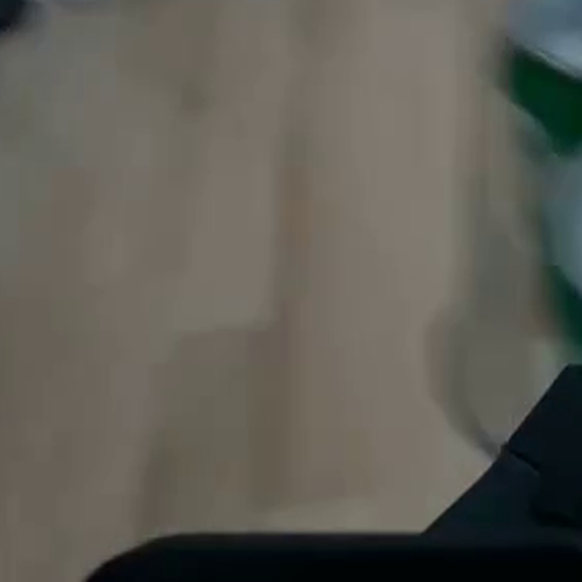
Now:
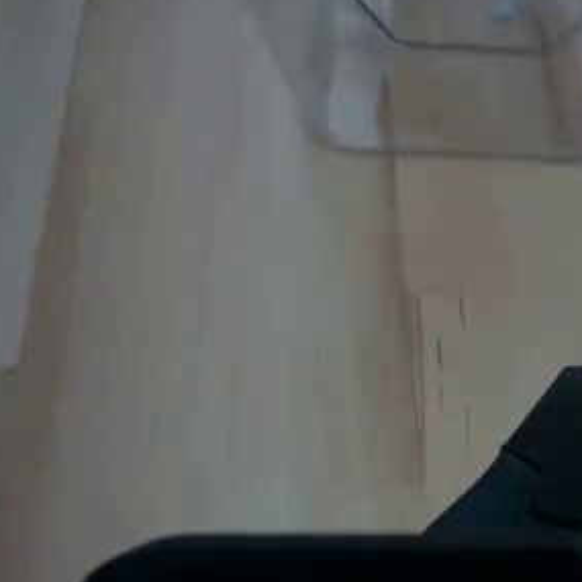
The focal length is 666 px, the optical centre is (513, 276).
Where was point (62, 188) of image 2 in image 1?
[285, 181]
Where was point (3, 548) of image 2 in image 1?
[265, 466]
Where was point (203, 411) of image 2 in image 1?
[412, 352]
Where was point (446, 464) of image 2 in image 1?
out of view
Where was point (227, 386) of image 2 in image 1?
[431, 331]
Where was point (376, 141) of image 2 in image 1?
hidden
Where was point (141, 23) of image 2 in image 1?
[334, 41]
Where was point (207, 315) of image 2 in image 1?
[409, 272]
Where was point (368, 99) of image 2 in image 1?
hidden
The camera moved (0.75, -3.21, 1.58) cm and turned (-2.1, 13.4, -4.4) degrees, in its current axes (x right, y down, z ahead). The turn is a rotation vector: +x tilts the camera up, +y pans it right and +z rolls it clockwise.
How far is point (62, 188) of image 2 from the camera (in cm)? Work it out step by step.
Same point in image 1: (285, 181)
Lens distortion: small
With the camera's turn undone = (285, 181) rotated by (2.1, -13.4, 4.4) degrees = (100, 117)
Parallax in y = 117 − 188 = -71 px
Pixels from centre = 117 − 276 = -159 px
Depth = (focal length × move down − pixels from centre × move ahead) / parallax = (666 × (-3.21) − (-159) × 1.58) / (-71) = (-2137.86 − (-251.22)) / (-71) = -1886.64 / (-71) = 26.6 cm
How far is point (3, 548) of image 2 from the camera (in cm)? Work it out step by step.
Same point in image 1: (265, 466)
Lens distortion: too large to triangulate
Depth by eye ≈ 20.7 cm
